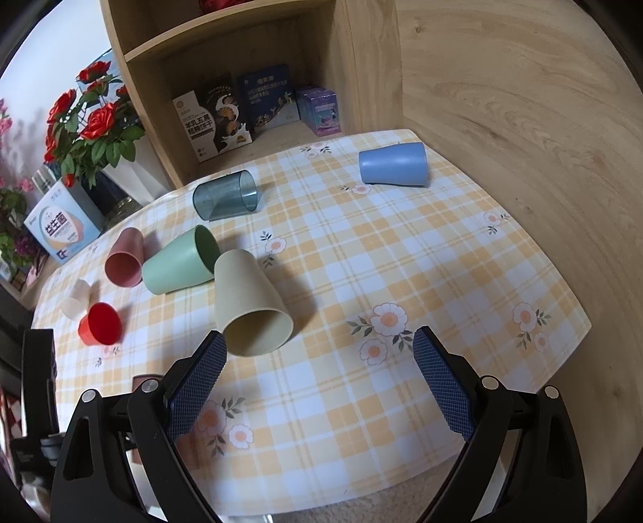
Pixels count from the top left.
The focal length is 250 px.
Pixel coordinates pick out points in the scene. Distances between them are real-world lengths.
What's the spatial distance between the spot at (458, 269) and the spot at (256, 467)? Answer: It comes to 30.8 centimetres.
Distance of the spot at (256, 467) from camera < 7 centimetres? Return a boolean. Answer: False
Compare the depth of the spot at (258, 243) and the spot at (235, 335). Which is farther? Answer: I'd go with the spot at (258, 243).
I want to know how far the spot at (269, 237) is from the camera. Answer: Roughly 35.0 centimetres.
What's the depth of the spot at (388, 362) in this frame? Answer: Roughly 22.0 centimetres.
